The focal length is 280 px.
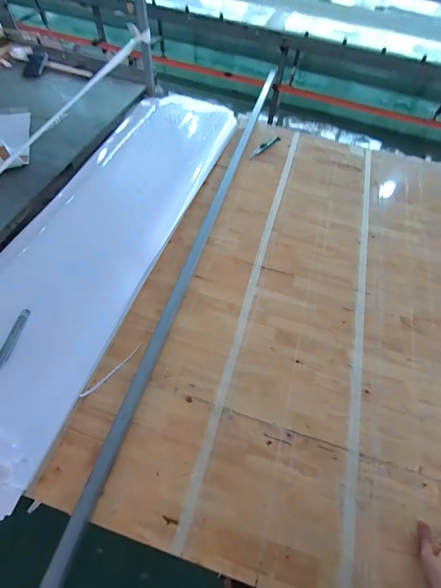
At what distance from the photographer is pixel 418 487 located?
60.8cm

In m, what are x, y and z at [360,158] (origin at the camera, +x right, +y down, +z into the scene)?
(0.618, -0.594, 1.215)

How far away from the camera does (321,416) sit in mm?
662

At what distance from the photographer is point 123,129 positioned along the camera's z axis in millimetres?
1085

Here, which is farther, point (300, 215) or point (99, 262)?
point (300, 215)

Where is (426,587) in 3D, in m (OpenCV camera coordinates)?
(0.385, 0.548, 0.517)

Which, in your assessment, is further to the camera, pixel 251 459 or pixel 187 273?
pixel 187 273

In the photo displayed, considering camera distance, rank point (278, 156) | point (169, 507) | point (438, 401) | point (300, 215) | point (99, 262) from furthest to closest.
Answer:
point (278, 156)
point (300, 215)
point (99, 262)
point (438, 401)
point (169, 507)

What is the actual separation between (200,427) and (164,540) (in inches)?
8.23

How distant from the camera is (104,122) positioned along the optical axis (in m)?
1.103

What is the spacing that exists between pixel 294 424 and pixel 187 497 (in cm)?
28.1

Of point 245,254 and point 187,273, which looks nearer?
point 187,273

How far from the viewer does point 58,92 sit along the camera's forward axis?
1.250m

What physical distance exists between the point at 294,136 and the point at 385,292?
2.712 feet

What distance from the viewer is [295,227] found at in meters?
0.957

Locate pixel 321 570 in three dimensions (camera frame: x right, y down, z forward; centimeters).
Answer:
(19.4, 53.2, 53.1)

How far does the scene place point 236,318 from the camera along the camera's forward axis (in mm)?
780

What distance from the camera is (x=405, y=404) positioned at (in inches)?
27.22

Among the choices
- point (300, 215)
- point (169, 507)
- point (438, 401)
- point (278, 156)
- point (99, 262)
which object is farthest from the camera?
point (278, 156)

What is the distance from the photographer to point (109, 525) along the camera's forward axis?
543 mm

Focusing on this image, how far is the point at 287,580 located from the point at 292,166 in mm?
1228

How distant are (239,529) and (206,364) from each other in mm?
337

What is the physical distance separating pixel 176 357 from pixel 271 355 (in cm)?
24.8
